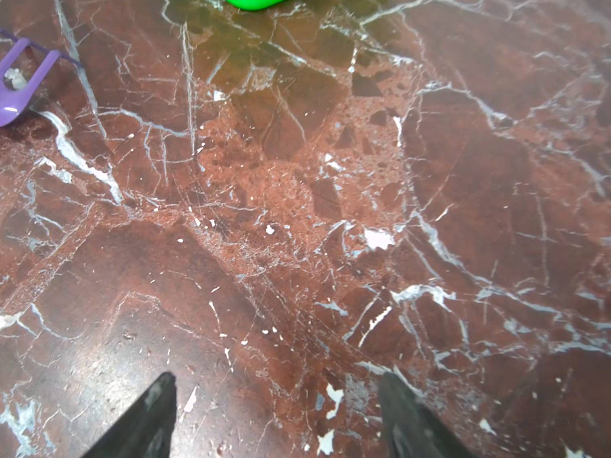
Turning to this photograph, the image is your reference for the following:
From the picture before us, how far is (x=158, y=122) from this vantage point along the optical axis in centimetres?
21.6

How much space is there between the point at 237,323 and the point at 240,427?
0.06 metres

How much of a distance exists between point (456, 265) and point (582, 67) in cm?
22.3

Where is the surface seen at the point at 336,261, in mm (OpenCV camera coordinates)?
(20, 22, 196)

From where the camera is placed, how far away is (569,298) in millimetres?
205

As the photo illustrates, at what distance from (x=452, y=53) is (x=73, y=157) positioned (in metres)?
0.34

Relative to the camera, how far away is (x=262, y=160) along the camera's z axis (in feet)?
0.70

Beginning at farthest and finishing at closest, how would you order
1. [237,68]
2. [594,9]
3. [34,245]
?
[594,9], [237,68], [34,245]

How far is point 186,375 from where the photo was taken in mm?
162

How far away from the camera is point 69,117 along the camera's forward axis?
0.21 meters

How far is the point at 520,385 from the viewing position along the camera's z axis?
0.18 metres

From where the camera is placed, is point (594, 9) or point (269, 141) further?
point (594, 9)

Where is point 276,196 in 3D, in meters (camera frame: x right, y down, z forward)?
(-0.023, -0.023, 0.206)

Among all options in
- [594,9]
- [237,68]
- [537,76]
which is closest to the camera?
[237,68]

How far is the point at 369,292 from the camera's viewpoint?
0.627 feet

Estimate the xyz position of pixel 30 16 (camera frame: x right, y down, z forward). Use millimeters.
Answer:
(-271, -197, 240)

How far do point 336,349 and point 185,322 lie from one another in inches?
3.92

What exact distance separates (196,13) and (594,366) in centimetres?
40.6

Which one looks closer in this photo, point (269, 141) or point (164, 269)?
point (164, 269)

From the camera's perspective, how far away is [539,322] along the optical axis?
197mm

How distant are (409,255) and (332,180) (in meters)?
0.07

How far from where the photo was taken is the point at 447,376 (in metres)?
0.18

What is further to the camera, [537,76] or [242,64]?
[537,76]
